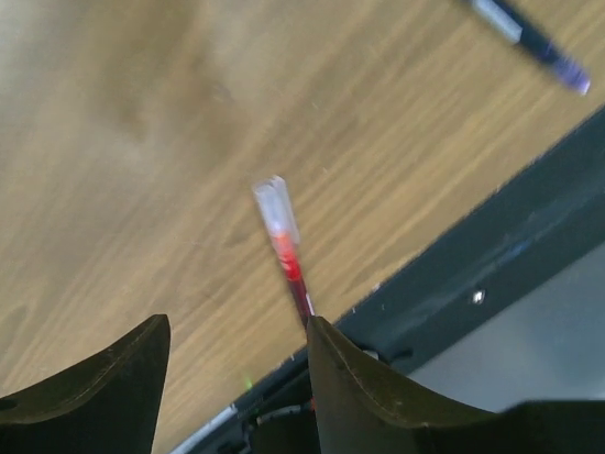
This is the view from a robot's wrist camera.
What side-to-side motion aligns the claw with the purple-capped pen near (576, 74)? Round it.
Right by 0.16 metres.
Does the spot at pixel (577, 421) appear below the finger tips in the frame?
Yes.
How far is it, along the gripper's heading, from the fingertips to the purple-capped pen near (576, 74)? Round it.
0.12 metres.
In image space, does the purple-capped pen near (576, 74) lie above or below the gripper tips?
Above.
